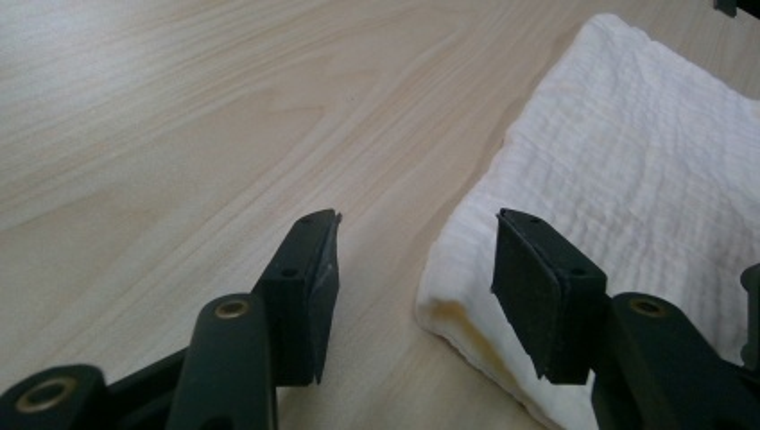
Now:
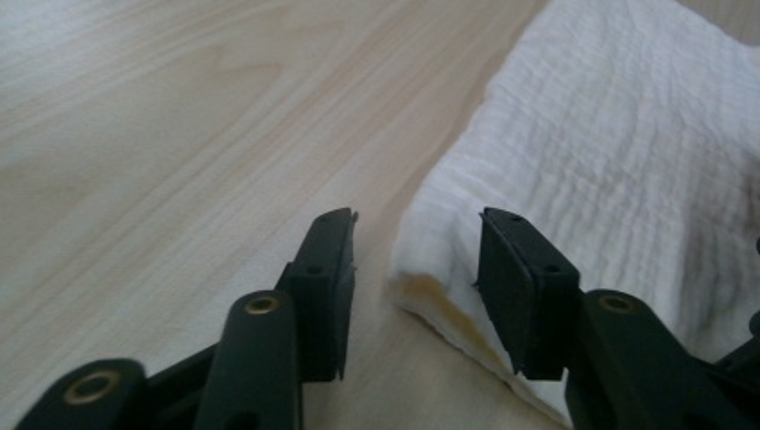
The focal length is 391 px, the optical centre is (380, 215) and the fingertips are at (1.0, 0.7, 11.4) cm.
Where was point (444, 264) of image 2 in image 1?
[469, 291]
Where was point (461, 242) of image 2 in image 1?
[483, 273]
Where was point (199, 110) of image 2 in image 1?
[254, 146]
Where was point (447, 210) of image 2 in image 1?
[471, 244]
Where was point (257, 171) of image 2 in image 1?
[302, 201]
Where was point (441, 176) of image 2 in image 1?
[465, 213]
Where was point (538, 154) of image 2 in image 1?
[553, 196]
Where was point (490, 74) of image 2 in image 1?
[509, 121]
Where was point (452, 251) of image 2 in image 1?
[475, 279]
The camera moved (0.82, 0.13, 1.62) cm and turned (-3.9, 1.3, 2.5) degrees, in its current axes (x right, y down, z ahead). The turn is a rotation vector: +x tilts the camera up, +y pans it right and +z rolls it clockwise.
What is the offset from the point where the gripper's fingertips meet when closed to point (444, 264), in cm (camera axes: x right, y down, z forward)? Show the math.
In image 1: (469, 291)
Lens distortion: small
With the camera's turn undone = (469, 291) rotated by (3.9, -1.3, -2.5) degrees = (461, 260)
Shift in x = 461 - 444 = 17 px
Pixels from centre = 461 - 380 = 81 px
Depth = (focal length * move right - pixels from centre * move ahead) / shift = (391 * 0.82 - 81 * 1.62) / 17 = (320.62 - 131.22) / 17 = 189.4 / 17 = 11.1 cm
Right of the camera = (x - centre x) * depth / focal length = (444 - 380) * 11.1 / 391 = 1.8 cm
Down from the camera = (y - centre y) * depth / focal length = (264 - 215) * 11.1 / 391 = 1.4 cm
From the fingertips = (right, down, depth) - fingertips = (1.8, 1.4, 11.1) - (1.0, 0.7, 11.4) = (0.8, 0.7, -0.3) cm
If I closed now, would that point be between the fingertips? yes
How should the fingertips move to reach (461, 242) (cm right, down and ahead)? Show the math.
In image 1: (483, 273)
Lens distortion: small
With the camera's turn undone = (483, 273) rotated by (3.9, -1.3, -2.5) degrees = (475, 242)
Shift in x = 475 - 461 = 14 px
Pixels from centre = 475 - 380 = 95 px
Depth = (focal length * move right - pixels from centre * move ahead) / shift = (391 * 0.82 - 95 * 1.62) / 14 = (320.62 - 153.9) / 14 = 166.72 / 14 = 11.9 cm
Right of the camera = (x - centre x) * depth / focal length = (461 - 380) * 11.9 / 391 = 2.5 cm
Down from the camera = (y - centre y) * depth / focal length = (242 - 215) * 11.9 / 391 = 0.8 cm
From the fingertips = (right, down, depth) - fingertips = (2.5, 0.8, 11.9) - (1.0, 0.7, 11.4) = (1.5, 0.1, 0.5) cm
If I closed now, would that point be between the fingertips? yes
